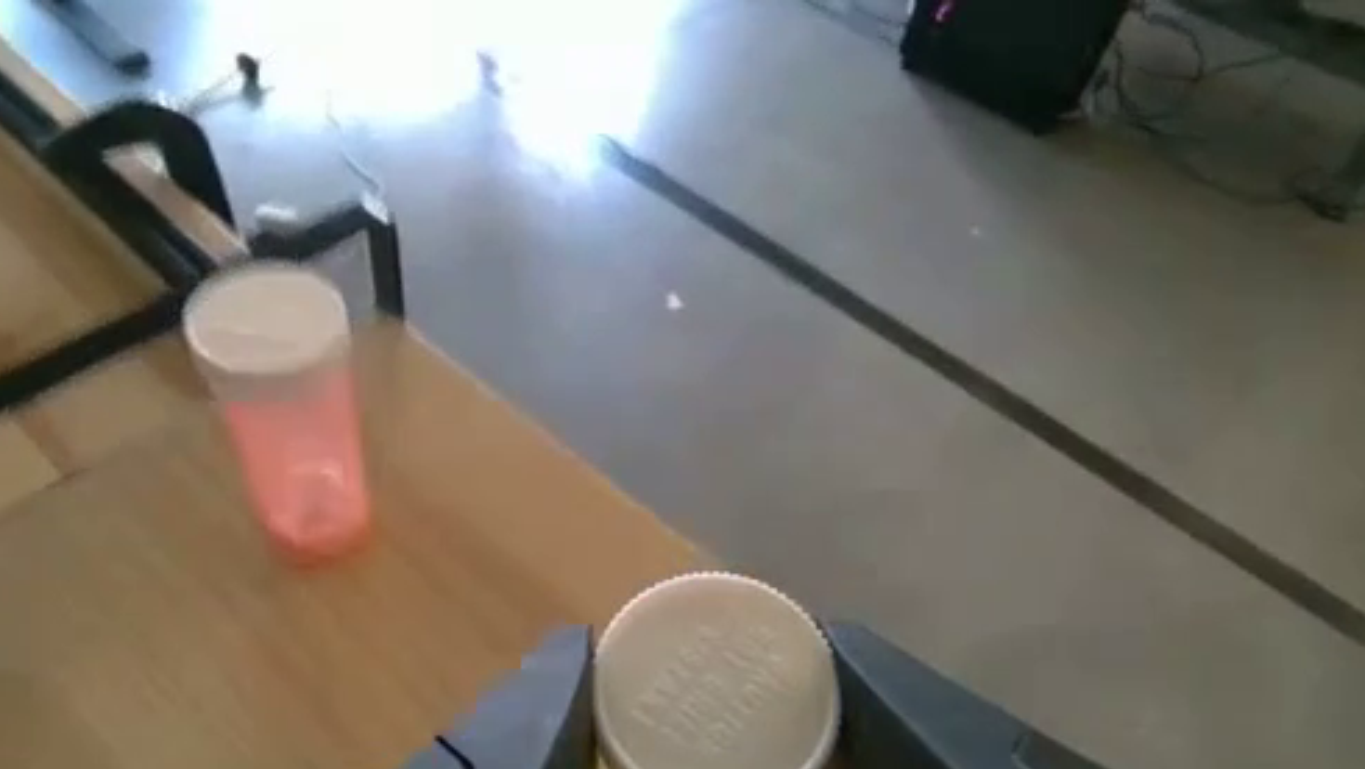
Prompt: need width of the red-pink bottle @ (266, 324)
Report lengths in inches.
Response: around 1 in

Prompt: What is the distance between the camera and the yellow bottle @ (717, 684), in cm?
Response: around 9 cm

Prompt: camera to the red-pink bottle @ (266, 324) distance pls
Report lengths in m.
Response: around 0.15 m

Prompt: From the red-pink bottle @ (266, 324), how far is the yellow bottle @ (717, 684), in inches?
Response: around 4 in

